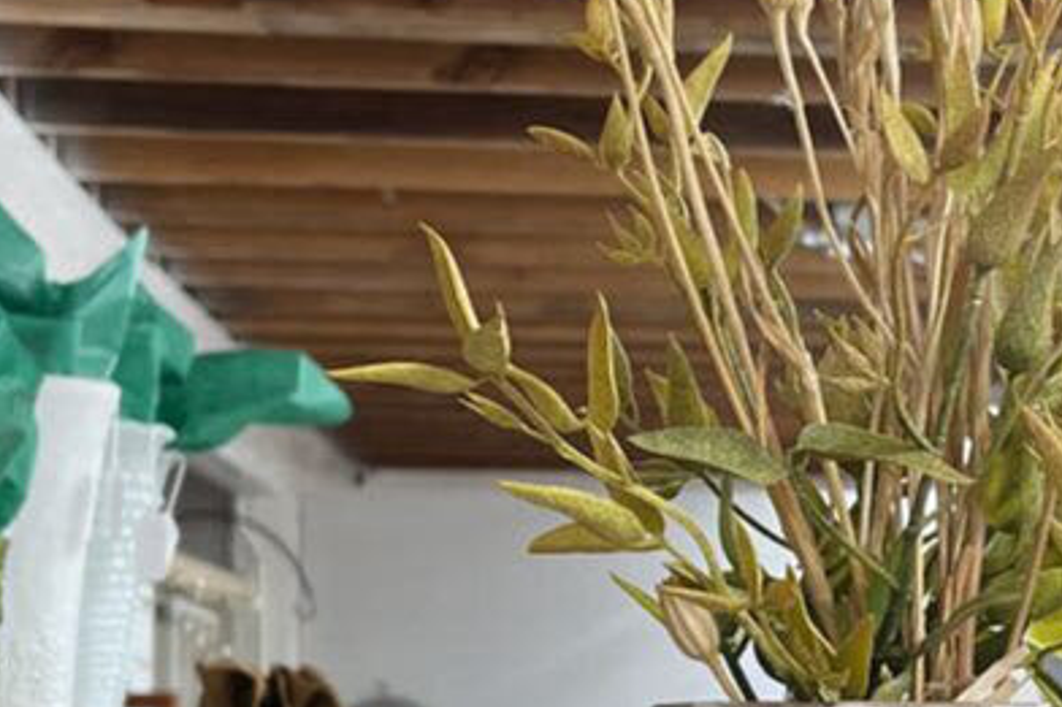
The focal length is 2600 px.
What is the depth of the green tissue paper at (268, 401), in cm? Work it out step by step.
Endpoints: (162, 419), (343, 389)
Actual size: about 13.0 cm
Apparent size = sqrt((343 - 162)^2 + (419 - 389)^2) = 183 px
Distance = focal length * actual size / apparent size = 2600 * 13.0 / 183 = 184.7 cm
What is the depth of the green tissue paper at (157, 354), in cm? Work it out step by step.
Endpoints: (167, 308), (143, 423)
Actual size: about 7.6 cm
Apparent size = sqrt((167 - 143)^2 + (423 - 308)^2) = 117 px
Distance = focal length * actual size / apparent size = 2600 * 7.6 / 117 = 168.9 cm
